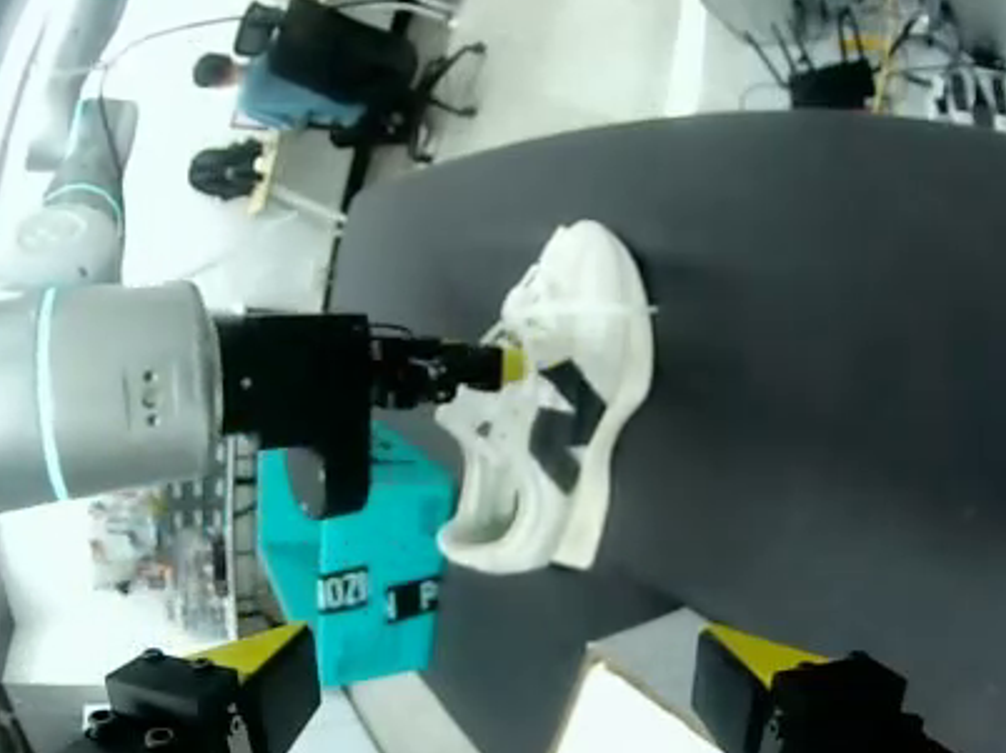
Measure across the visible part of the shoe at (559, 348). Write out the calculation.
Real span ≈ 28.2 cm
Edge pixels: (488, 570), (600, 223)
Span in the image = √((600 - 488)² + (570 - 223)²) = 365 px
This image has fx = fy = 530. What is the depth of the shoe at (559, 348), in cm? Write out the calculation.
Distance from the camera = focal length × real span / span in the image = 530 × 28.2 / 365 = 40.9 cm
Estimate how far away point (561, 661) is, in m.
0.463
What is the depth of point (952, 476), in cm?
21.3
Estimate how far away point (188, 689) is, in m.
0.062
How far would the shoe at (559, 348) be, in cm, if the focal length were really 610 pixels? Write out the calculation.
Distance from the camera = focal length × real span / span in the image = 610 × 28.2 / 365 = 47.1 cm
